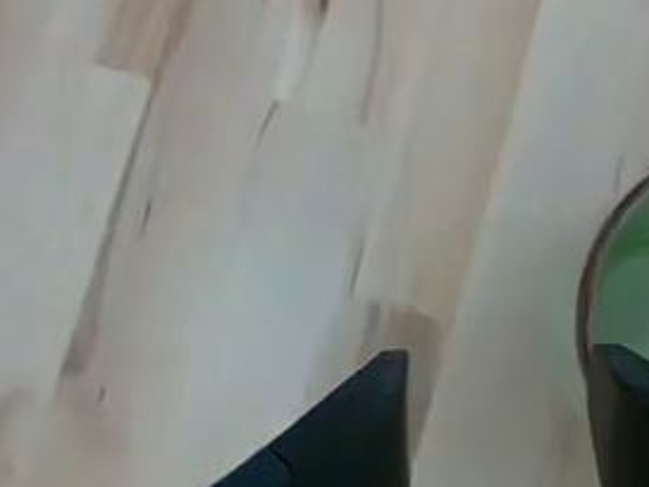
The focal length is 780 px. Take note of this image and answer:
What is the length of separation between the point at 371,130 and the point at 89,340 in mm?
128

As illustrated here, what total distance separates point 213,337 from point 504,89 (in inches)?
5.57

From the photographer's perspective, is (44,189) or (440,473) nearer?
(440,473)

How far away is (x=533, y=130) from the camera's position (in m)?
0.283

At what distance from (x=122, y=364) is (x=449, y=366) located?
118mm

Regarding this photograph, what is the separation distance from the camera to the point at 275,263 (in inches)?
11.34

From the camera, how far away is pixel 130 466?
28.6cm

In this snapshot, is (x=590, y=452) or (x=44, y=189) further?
(x=44, y=189)

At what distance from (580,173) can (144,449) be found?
188 mm

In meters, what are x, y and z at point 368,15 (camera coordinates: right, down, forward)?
(0.018, -0.087, 0.294)

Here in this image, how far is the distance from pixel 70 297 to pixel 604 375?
23.7 cm

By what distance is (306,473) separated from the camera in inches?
2.73

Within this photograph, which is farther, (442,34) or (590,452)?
(442,34)

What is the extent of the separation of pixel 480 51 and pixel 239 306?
131mm

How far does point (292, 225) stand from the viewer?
0.289m

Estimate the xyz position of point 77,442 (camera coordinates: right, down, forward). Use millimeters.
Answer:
(-87, 71, 289)

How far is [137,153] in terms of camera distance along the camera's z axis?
0.976 ft

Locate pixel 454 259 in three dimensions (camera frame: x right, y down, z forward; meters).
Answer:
(0.048, 0.006, 0.281)

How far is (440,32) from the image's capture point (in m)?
0.291

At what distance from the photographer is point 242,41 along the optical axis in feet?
0.977

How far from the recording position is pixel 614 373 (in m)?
0.092
